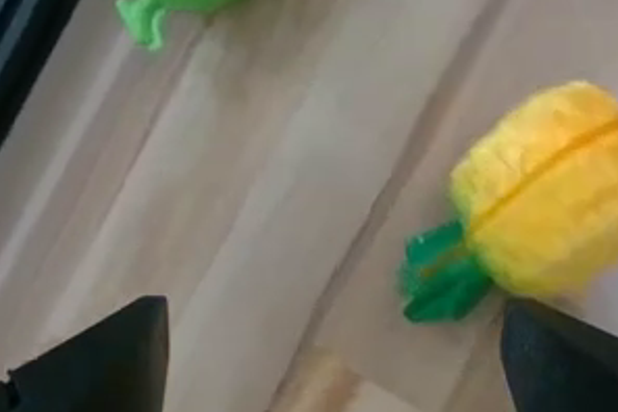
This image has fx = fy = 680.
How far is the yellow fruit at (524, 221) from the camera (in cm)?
17.7
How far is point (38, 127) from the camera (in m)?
0.257
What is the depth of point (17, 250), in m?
0.256
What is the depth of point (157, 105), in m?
0.245
